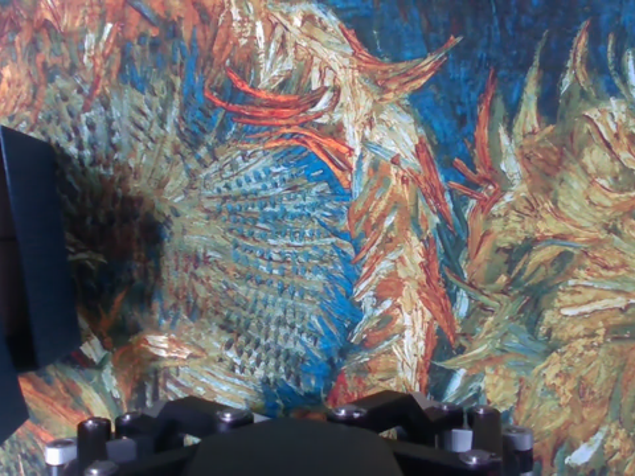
Query: I'm wondering how far the point at column 307, row 65 is from the point at column 435, row 287. Give it in centimetres.
Result: About 18.3 centimetres
Query: What's the depth to the point at column 570, row 440? Give it in centimetres.
Result: About 43.7 centimetres
Query: At what distance from the camera does the point at column 102, row 362 appear? Give it in centimetres.
Result: About 42.0 centimetres
